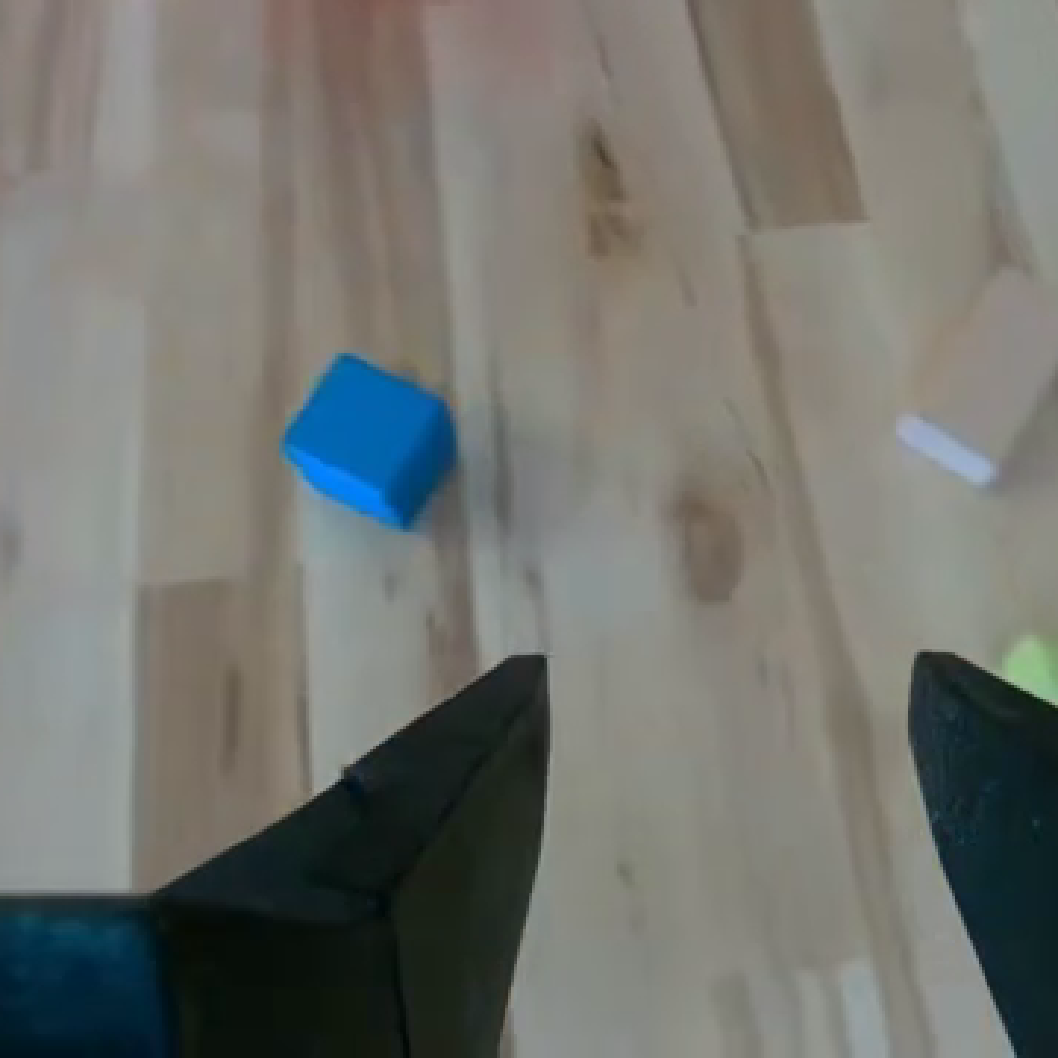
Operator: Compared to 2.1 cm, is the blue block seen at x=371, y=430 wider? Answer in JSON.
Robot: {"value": true}
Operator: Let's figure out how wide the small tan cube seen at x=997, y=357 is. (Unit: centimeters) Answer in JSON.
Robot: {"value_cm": 3.4}
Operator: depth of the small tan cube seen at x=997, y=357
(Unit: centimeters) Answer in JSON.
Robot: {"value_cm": 27.3}
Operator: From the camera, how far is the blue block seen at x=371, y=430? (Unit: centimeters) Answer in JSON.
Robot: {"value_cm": 23.6}
